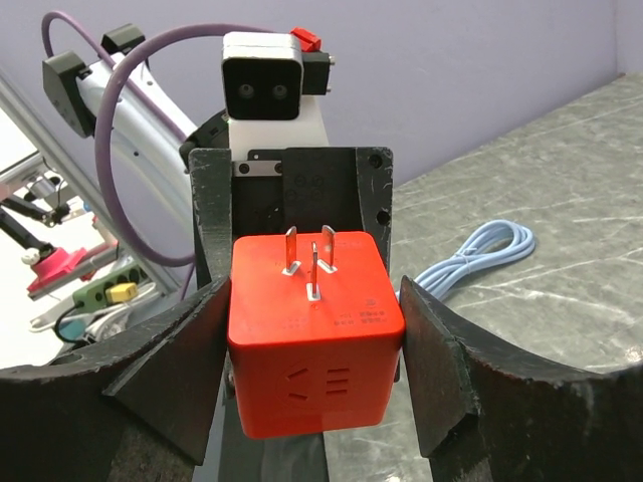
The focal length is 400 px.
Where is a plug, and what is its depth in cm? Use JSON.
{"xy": [315, 326], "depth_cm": 12.9}
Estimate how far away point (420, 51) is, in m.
0.711
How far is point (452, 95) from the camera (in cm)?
75.7
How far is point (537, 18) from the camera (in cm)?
71.4
